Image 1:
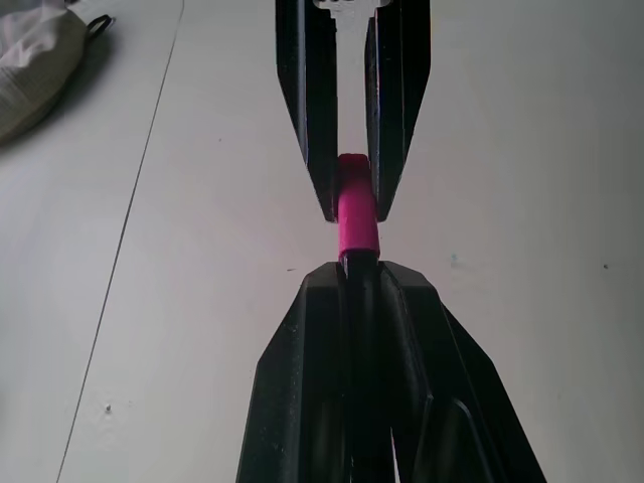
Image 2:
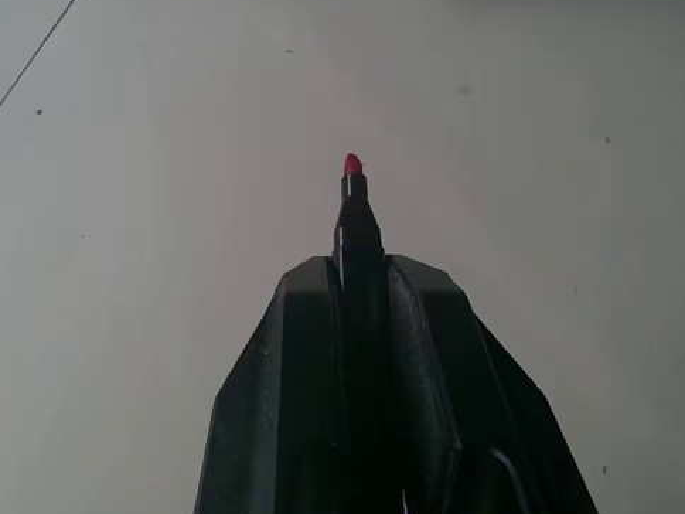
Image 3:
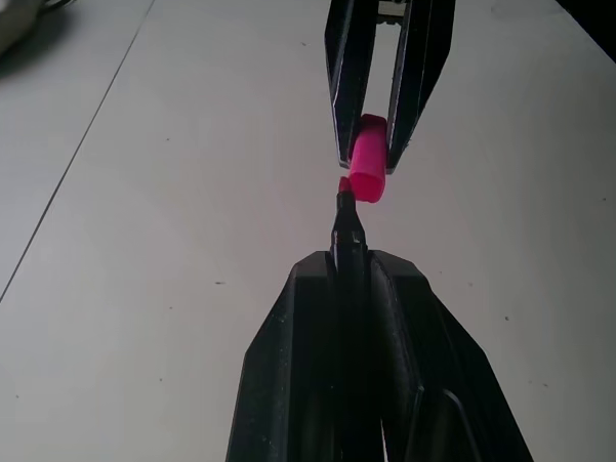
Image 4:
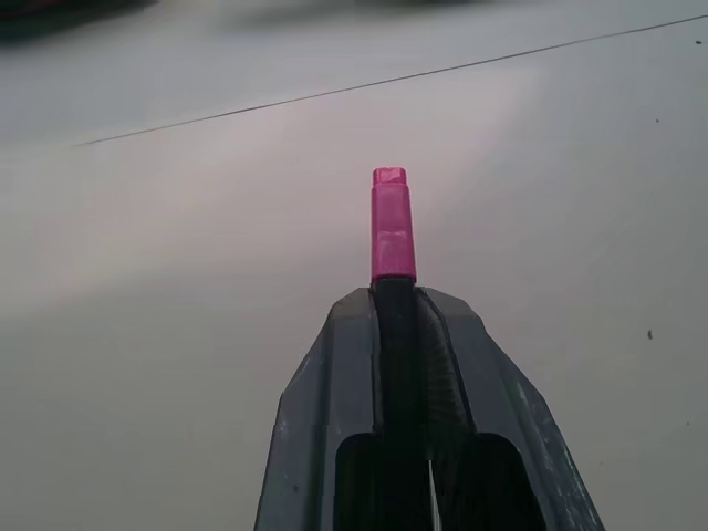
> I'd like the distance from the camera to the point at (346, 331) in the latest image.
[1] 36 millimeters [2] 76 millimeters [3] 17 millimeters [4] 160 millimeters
[2] 76 millimeters
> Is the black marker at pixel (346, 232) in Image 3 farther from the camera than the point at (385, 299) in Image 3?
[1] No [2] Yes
[2] Yes
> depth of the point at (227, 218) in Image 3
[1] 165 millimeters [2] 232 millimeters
[2] 232 millimeters
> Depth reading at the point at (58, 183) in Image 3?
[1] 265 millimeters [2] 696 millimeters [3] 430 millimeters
[1] 265 millimeters
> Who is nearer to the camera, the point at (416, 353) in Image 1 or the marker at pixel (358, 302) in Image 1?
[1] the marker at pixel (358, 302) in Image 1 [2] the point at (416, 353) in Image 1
[2] the point at (416, 353) in Image 1
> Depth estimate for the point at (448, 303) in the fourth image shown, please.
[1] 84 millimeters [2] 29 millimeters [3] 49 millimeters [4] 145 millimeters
[1] 84 millimeters
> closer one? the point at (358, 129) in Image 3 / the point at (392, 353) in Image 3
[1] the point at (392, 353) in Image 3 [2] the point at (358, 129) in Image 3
[1] the point at (392, 353) in Image 3
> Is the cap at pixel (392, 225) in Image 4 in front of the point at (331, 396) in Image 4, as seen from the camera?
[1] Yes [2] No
[2] No
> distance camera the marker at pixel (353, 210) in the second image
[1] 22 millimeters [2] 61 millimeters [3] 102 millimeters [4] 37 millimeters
[3] 102 millimeters
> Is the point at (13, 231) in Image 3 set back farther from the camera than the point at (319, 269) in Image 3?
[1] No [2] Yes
[2] Yes
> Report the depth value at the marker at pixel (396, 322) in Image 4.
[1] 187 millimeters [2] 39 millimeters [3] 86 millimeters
[3] 86 millimeters
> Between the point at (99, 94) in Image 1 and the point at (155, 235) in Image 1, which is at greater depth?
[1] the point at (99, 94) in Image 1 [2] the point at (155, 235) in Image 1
[1] the point at (99, 94) in Image 1
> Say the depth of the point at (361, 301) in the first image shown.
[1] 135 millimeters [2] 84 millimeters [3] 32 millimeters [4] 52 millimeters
[2] 84 millimeters
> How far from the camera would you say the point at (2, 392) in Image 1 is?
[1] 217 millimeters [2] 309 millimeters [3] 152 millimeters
[1] 217 millimeters
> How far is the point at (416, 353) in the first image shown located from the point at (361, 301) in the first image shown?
23 millimeters.
